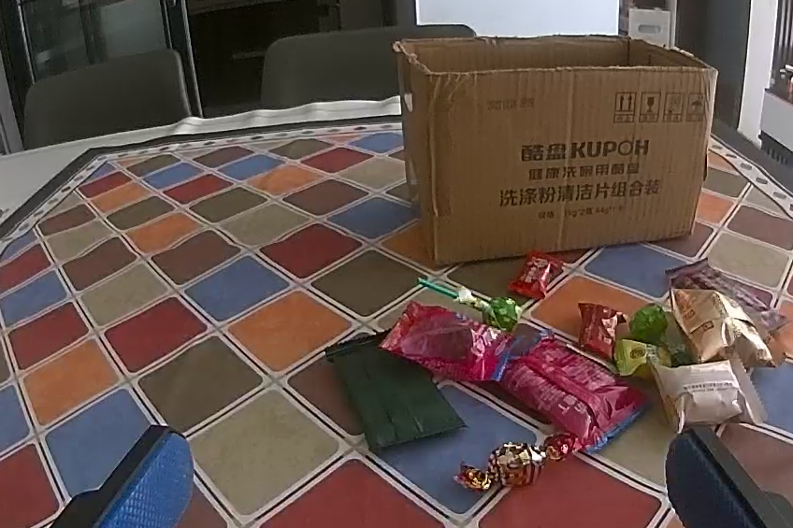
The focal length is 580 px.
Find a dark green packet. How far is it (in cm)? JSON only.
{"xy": [398, 403], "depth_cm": 30.9}
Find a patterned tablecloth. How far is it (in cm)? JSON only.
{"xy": [62, 285], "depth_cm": 44.9}
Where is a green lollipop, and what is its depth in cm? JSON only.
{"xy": [499, 312], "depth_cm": 35.7}
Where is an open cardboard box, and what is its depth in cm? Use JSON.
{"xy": [554, 155], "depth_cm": 40.0}
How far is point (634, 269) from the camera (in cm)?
42.8
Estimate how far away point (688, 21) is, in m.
3.24
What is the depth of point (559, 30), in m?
1.54
